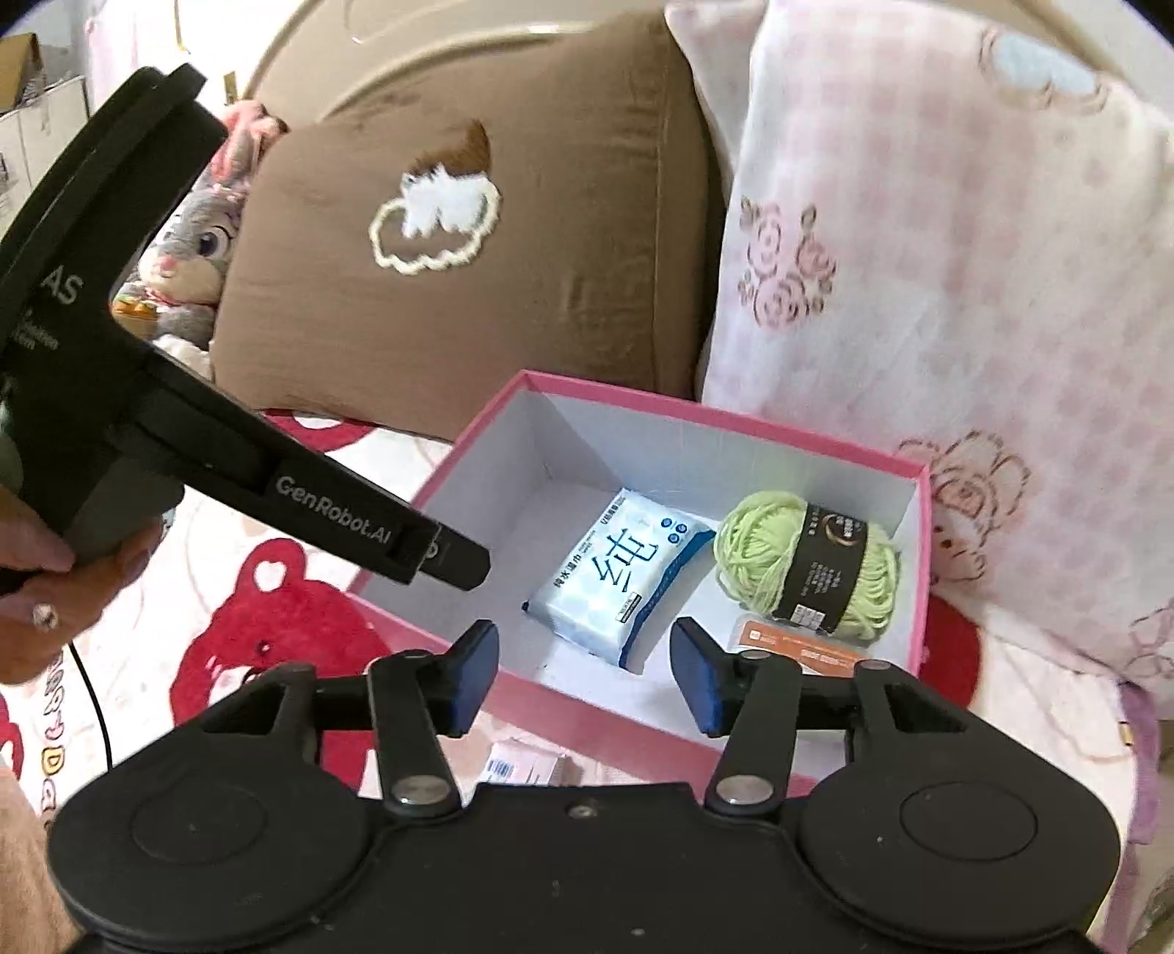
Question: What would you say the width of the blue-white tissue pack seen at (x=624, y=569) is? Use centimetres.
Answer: About 7.2 centimetres

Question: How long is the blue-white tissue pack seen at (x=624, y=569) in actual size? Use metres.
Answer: About 0.114 metres

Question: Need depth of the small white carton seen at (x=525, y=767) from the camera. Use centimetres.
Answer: About 28.9 centimetres

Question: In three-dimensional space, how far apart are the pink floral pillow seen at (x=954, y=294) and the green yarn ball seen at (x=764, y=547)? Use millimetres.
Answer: About 186 millimetres

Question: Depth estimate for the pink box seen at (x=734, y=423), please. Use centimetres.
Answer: About 33.2 centimetres

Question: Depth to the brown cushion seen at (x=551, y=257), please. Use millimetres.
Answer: About 335 millimetres

